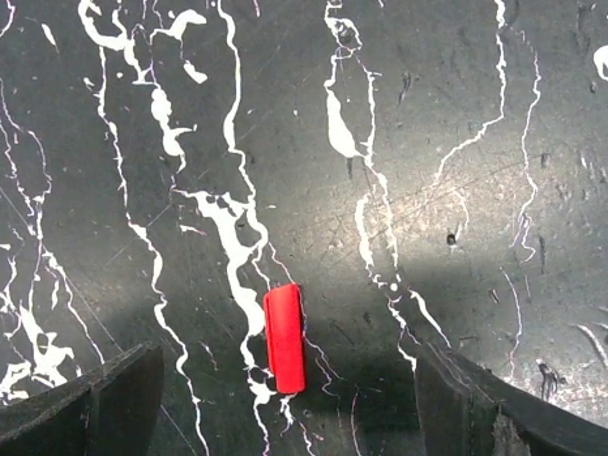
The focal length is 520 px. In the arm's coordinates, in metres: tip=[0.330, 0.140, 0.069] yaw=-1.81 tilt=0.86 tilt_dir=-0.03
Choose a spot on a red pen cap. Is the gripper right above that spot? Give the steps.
Red pen cap: at (282, 302)
Where the gripper would land: (324, 331)
Offset right in the picture ≈ -0.014 m
Offset up in the picture ≈ 0.013 m
Picture right, in the arm's axes = (cos(yaw), sin(yaw)) = (cos(-1.81), sin(-1.81)) = (-0.237, -0.972)
Picture up, in the arm's axes = (-sin(yaw), cos(yaw)) = (0.972, -0.237)
Move = offset right · picture right + offset up · picture up = -0.014 · (-0.237, -0.972) + 0.013 · (0.972, -0.237) = (0.016, 0.011) m
Target = tip + move = (0.330, 0.140) + (0.016, 0.011) = (0.346, 0.151) m
Distance to move = √(0.016² + 0.011²) = 0.019 m
Lined up (within 0.02 m)? 0.019 < 0.02, so yes
